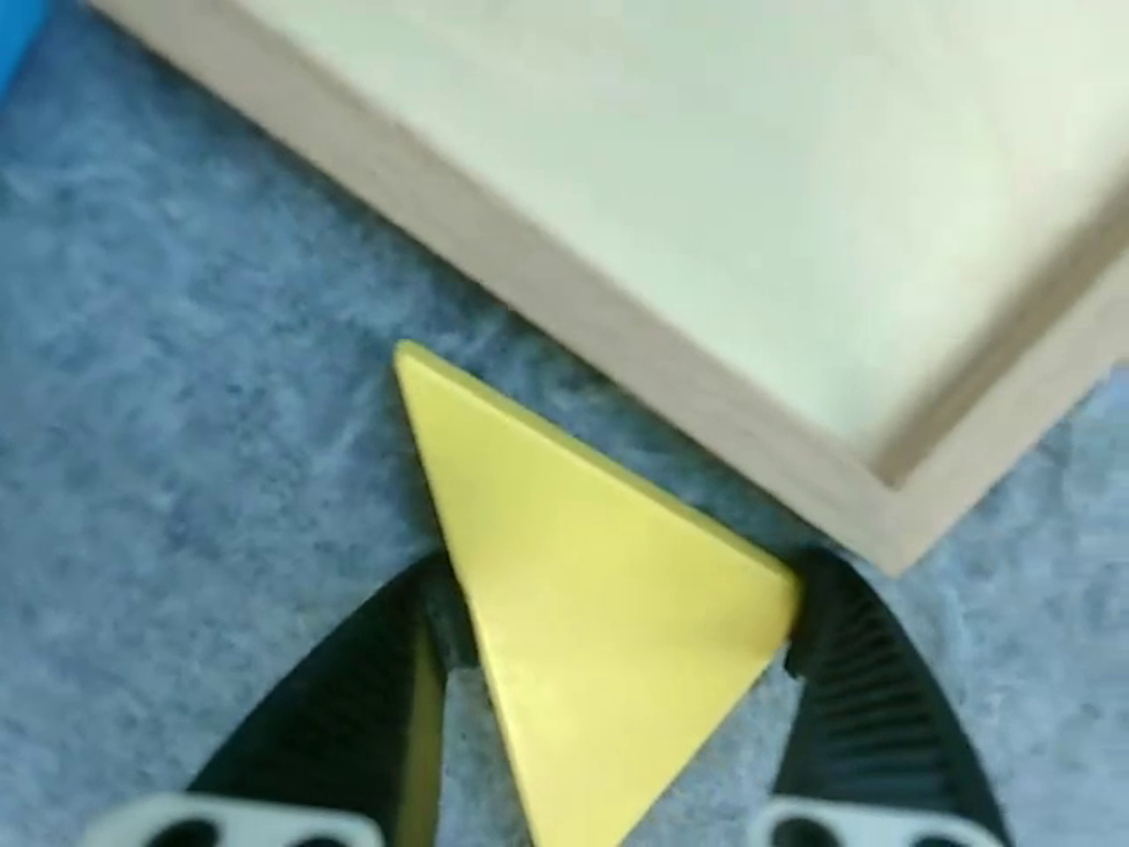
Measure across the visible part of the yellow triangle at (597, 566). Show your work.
Physical span ≈ 3.6 cm
Edge pixels: (469, 604), (725, 530)
Span in pixels = sqrt((725 - 469)^2 + (604 - 530)^2) = 266 px
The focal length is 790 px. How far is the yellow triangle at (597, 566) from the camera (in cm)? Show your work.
Distance = focal length * physical span / span in pixels = 790 * 3.6 / 266 = 10.7 cm
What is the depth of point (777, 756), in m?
0.129
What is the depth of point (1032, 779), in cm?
13.1
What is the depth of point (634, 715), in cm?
11.4
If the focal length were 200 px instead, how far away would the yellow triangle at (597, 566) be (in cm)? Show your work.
Distance = focal length * physical span / span in pixels = 200 * 3.6 / 266 = 2.7 cm
